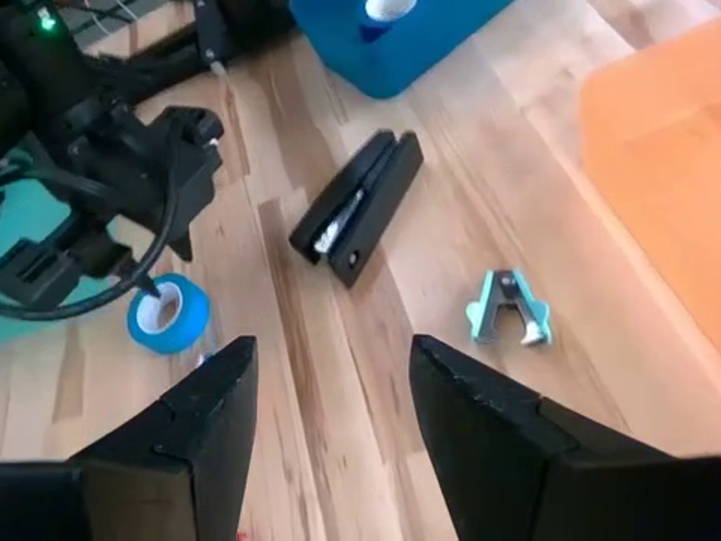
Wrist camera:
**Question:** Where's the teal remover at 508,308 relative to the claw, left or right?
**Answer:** right

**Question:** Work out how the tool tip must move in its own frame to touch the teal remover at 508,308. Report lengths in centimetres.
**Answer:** right 12.1 cm; down 7.1 cm; forward 17.6 cm

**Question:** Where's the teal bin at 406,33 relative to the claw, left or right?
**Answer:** right

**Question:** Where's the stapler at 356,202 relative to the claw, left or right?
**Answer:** right

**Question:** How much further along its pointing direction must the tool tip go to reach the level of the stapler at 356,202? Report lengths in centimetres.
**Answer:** about 25.8 cm

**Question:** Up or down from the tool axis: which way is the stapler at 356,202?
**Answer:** down

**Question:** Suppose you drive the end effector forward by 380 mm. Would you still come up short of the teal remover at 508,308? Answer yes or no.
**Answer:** no

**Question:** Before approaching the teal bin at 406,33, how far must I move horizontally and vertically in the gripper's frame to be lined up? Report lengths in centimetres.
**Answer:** right 7.6 cm; up 9.6 cm

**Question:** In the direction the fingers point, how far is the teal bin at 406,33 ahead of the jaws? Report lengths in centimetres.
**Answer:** about 32.4 cm

